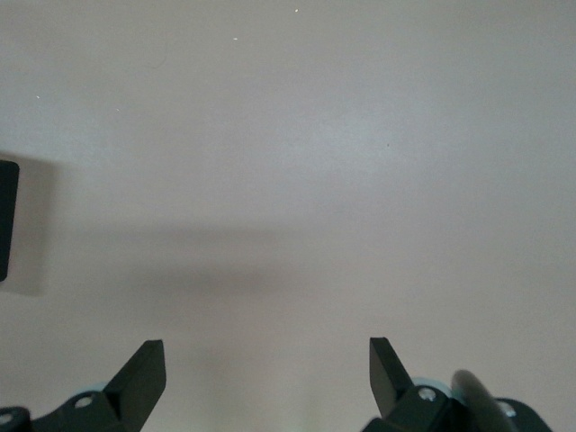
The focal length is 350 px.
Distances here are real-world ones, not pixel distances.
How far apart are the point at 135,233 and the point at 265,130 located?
30.4 centimetres

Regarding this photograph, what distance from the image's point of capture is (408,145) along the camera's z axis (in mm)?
619

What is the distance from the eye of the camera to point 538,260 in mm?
639

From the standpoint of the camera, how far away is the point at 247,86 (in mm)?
610

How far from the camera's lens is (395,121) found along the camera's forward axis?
614 millimetres

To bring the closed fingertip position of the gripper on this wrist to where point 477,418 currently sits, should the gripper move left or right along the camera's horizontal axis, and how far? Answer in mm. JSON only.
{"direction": "right", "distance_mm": 65}

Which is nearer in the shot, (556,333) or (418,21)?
(418,21)

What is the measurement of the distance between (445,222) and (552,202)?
0.646 ft

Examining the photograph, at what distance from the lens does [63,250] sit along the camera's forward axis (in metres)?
0.643

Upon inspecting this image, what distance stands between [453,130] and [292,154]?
0.289 m

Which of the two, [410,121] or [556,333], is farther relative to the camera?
[556,333]

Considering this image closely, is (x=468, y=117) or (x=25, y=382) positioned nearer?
(x=468, y=117)

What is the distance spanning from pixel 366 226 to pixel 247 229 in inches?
8.52

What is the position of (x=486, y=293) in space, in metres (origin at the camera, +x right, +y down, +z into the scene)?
(0.367, 0.143, 0.647)

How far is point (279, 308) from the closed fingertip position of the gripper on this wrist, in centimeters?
50.1

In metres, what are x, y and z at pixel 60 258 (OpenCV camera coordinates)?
(-0.429, 0.077, 0.645)

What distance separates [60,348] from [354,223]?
608 mm

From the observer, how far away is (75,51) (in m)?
0.605

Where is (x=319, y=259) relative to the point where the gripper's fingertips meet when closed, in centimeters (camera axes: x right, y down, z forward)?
(6.4, 1.8, 47.8)

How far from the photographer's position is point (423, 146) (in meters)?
0.619

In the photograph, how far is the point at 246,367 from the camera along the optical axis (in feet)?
2.188

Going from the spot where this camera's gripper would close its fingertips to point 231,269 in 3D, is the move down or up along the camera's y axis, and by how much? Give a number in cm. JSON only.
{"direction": "down", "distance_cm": 3.7}

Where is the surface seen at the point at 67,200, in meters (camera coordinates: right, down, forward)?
(-0.408, -0.031, 0.633)

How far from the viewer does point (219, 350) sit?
26.12 inches
